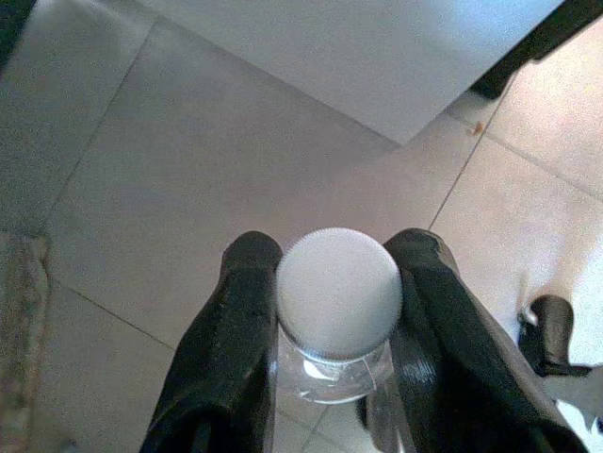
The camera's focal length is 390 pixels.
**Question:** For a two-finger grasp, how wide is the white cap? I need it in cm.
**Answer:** 2.6 centimetres

